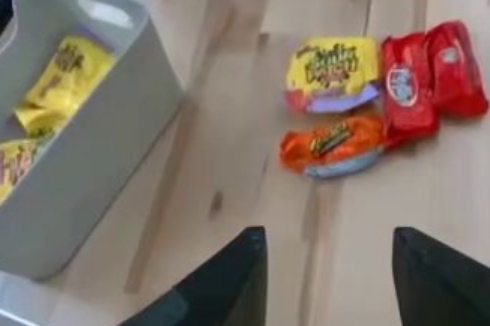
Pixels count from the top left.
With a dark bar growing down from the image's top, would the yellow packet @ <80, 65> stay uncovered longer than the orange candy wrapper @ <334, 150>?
No.
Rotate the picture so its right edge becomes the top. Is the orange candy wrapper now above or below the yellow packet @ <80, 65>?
Above.
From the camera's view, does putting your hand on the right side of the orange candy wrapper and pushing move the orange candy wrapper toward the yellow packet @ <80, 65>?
Yes.
